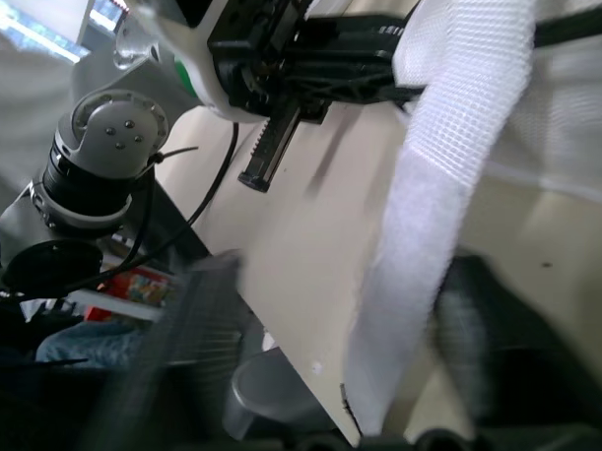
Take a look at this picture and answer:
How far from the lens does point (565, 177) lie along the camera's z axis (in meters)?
0.108

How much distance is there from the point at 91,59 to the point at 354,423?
9.00 inches

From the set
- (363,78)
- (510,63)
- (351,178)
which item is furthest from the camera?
(351,178)

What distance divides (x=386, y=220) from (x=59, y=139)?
0.218 metres

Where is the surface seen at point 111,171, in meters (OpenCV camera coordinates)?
(-0.117, -0.033, 0.238)

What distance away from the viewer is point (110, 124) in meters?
0.215

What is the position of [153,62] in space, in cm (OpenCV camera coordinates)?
(-7.7, -8.5, 20.0)

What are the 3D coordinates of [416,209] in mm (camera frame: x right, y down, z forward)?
(23, -3, 76)

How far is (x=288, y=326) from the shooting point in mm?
183

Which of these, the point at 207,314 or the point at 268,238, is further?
the point at 268,238

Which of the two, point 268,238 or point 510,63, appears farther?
point 268,238

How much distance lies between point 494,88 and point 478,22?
0.049 ft

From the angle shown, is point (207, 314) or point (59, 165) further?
point (59, 165)

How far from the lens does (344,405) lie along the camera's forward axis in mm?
138

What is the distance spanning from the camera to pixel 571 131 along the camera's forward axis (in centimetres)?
10.6

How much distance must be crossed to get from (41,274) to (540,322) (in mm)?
298

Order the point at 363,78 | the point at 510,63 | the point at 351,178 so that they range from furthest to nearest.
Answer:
the point at 351,178
the point at 363,78
the point at 510,63

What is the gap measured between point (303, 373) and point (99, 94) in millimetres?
178

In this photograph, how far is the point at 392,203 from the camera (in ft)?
0.264

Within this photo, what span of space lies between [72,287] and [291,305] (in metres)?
0.184

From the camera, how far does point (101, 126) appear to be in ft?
0.700

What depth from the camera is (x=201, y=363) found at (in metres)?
0.065

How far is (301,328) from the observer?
175mm
